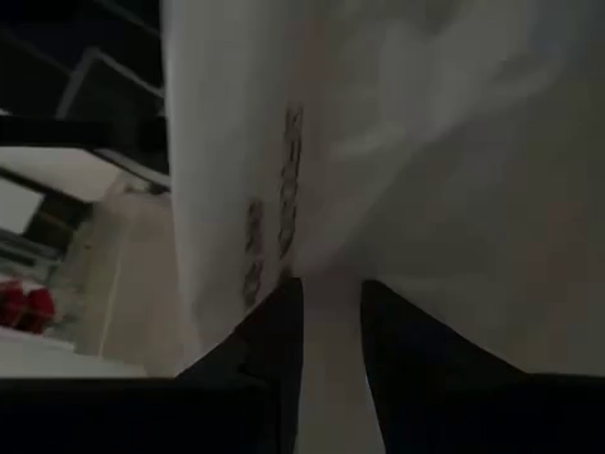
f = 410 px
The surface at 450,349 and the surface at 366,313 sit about 1.1 in from each other.
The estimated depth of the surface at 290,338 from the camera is 3.0 in.
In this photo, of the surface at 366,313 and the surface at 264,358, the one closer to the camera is the surface at 264,358.
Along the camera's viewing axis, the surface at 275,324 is 3.1 in out.
